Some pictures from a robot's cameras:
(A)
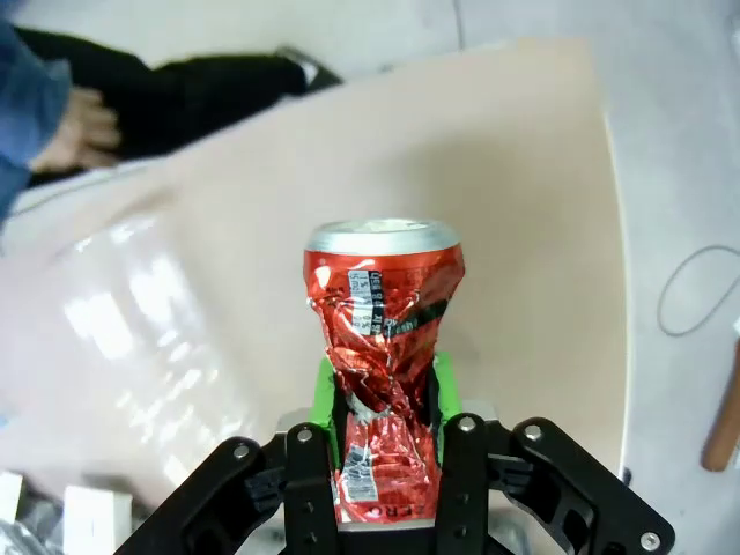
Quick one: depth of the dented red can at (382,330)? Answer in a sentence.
The dented red can at (382,330) sits 12.2 centimetres from the camera.
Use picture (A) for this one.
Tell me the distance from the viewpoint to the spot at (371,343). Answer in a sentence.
From where the picture was taken, the spot at (371,343) is about 12.4 centimetres away.
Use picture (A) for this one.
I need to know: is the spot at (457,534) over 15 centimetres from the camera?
no
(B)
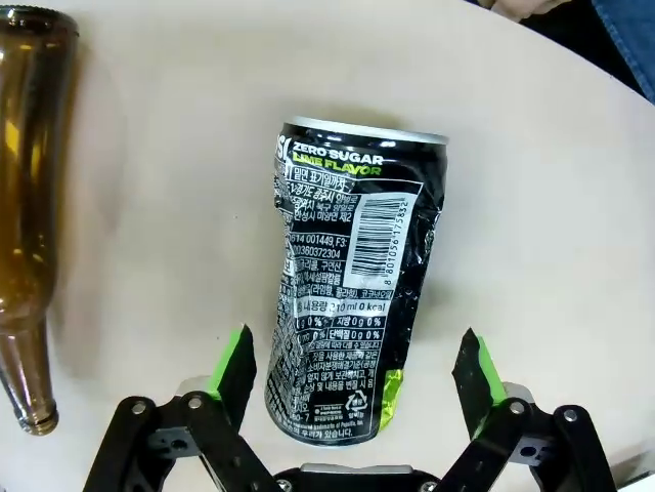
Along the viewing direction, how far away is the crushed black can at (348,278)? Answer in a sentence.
The z-distance from the camera to the crushed black can at (348,278) is 10.5 centimetres.
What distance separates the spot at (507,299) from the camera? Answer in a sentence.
The camera is separated from the spot at (507,299) by 16.4 centimetres.
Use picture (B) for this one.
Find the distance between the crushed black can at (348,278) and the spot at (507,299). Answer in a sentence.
The direct distance between the crushed black can at (348,278) and the spot at (507,299) works out to 10.1 centimetres.
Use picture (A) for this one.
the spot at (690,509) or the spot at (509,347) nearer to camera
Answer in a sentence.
In the depth comparison of the spot at (690,509) and the spot at (509,347), the closer one is the spot at (509,347).
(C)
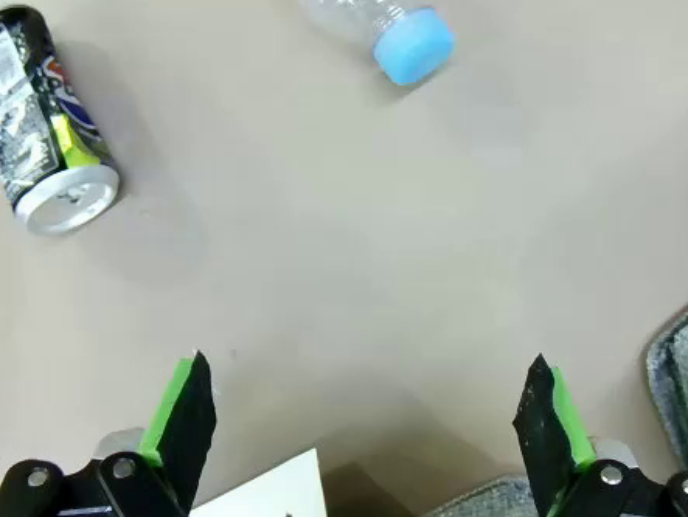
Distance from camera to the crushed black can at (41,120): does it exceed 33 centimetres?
no
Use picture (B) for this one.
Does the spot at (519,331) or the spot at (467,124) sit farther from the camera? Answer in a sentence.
Of the spot at (519,331) and the spot at (467,124), the more distant from the viewpoint is the spot at (519,331).
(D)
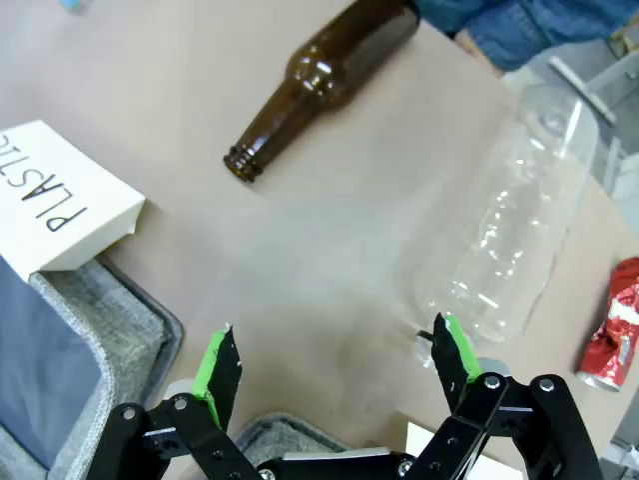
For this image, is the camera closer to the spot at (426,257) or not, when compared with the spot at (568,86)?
yes
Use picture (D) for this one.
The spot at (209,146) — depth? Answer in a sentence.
As far as I can tell, the spot at (209,146) is 25.4 centimetres from the camera.
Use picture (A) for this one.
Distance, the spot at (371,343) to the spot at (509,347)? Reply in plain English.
Straight-line distance, the spot at (371,343) to the spot at (509,347): 16.4 centimetres.
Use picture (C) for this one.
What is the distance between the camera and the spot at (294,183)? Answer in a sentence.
From where the picture was taken, the spot at (294,183) is about 25.1 centimetres away.
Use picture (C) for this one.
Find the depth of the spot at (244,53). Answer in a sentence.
The estimated depth of the spot at (244,53) from the camera is 25.8 centimetres.
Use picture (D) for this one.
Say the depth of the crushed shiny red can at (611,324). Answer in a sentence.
The camera is separated from the crushed shiny red can at (611,324) by 25.1 centimetres.
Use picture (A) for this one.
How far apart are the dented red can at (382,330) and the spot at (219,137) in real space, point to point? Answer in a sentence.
The vector from the dented red can at (382,330) to the spot at (219,137) has a length of 18.5 centimetres.
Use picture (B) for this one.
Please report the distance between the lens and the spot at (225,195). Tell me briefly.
The scene depth at the spot at (225,195) is 14.0 centimetres.
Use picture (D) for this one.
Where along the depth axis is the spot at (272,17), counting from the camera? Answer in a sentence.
The distance from the camera to the spot at (272,17) comes out to 27.1 centimetres.
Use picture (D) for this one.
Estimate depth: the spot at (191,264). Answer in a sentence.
From where the picture was taken, the spot at (191,264) is about 24.5 centimetres away.
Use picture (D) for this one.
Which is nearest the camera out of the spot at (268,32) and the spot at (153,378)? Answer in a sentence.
For the spot at (268,32) versus the spot at (153,378), closer to the camera is the spot at (153,378).
